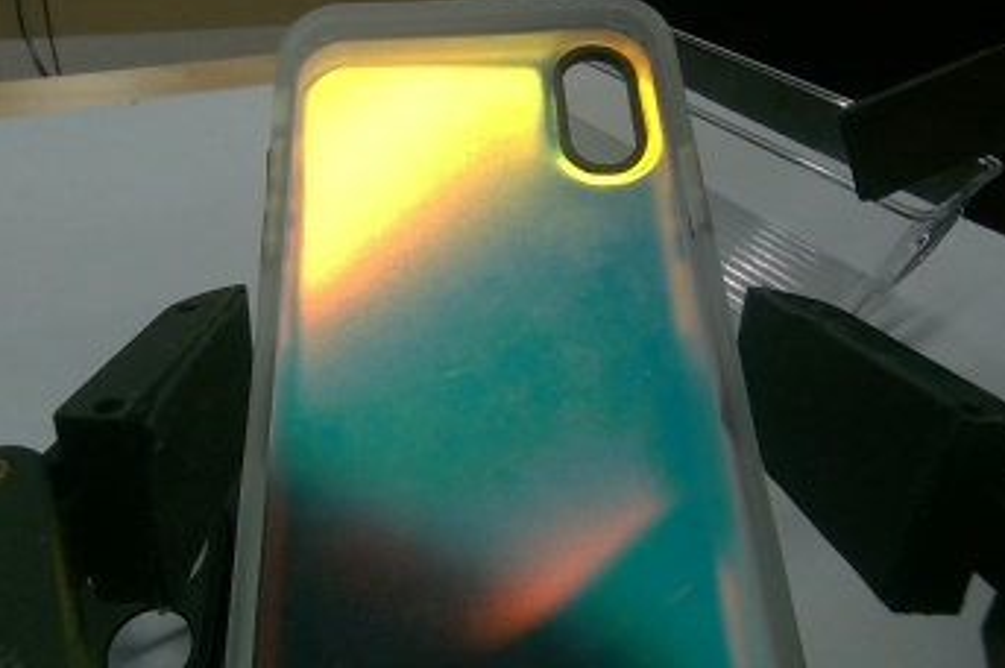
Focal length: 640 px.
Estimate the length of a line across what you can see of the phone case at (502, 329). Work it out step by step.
True size ≈ 6.3 cm
Opposite edges: (260, 331), (729, 329)
Apparent size = √((729 − 260)² + (331 − 329)²) = 469 px
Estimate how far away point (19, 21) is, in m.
1.35
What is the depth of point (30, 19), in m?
1.36
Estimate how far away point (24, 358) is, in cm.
21.2
